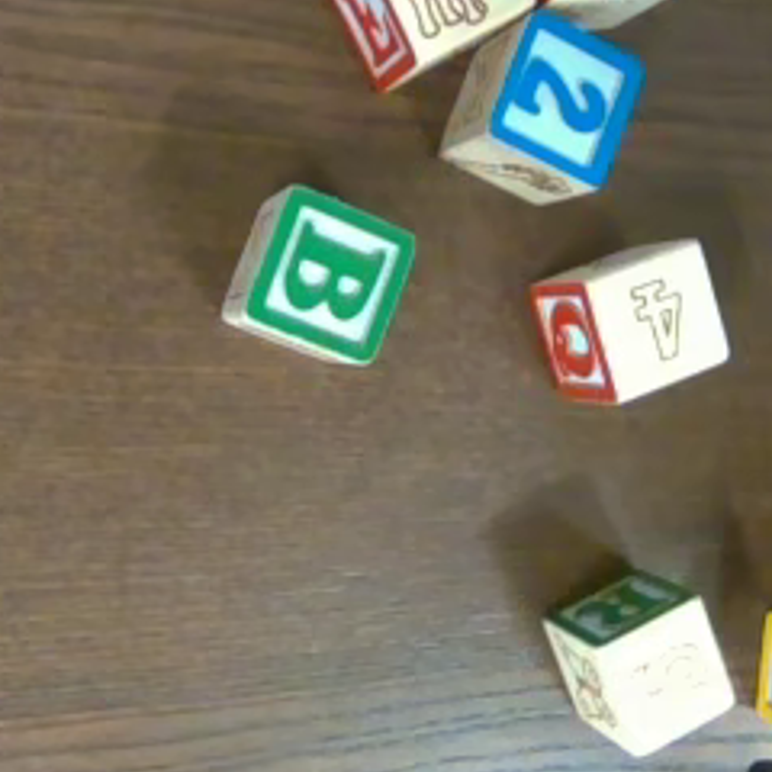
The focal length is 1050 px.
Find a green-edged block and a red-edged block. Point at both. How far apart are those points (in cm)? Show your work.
Green-edged block: pixel (644, 596), depth ≈ 25.9 cm
Red-edged block: pixel (564, 320), depth ≈ 24.6 cm
Difference in the image plane ≈ 7.1 cm
Depth difference = 25.9 - 24.6 = 1.3 cm
Distance = sqrt(difference in the image plane^2 + depth difference^2) = sqrt(7.1^2 + 1.3^2) = 7.2 cm
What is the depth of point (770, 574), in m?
0.286
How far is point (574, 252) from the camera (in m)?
0.262
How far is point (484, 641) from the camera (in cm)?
26.9
